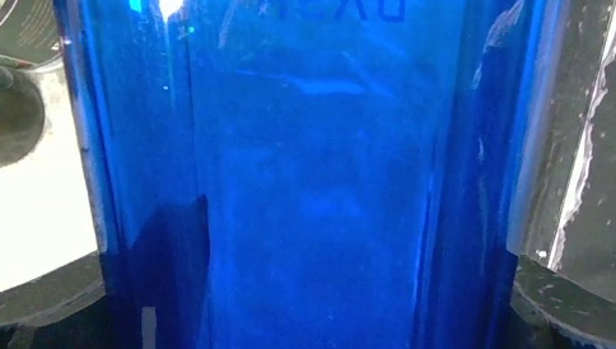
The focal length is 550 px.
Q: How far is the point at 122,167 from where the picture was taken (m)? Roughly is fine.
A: ~0.07 meters
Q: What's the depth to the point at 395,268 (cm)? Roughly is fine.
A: ~8 centimeters
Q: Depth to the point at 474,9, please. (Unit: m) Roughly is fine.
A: ~0.06 meters
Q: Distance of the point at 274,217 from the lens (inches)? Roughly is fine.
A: ~3 inches
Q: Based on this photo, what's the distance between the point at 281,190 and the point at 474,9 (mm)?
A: ~34 millimeters
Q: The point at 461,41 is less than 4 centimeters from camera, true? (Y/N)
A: N
